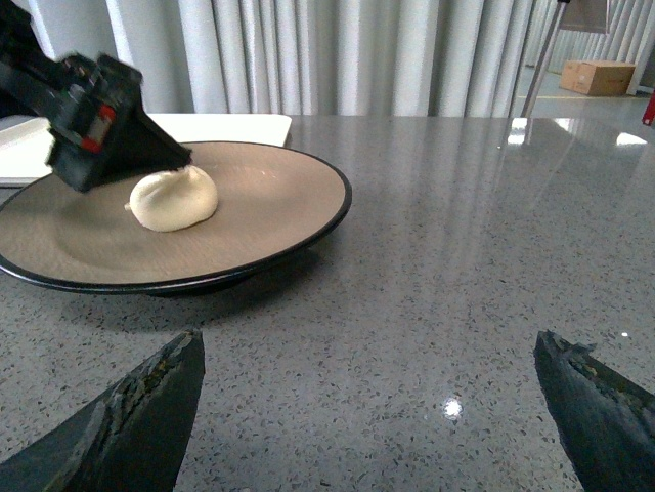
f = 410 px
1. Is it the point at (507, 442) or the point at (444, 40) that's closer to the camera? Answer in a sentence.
Of the point at (507, 442) and the point at (444, 40), the one in front from the camera's view is the point at (507, 442).
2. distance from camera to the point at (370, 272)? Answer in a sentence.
The point at (370, 272) appears at a camera distance of 27.7cm.
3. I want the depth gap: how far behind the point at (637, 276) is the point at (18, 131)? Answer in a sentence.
From the viewpoint, the point at (18, 131) is farther than the point at (637, 276) by approximately 27.3cm.
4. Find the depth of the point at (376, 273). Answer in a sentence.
The picture puts the point at (376, 273) at a depth of 27.6cm.
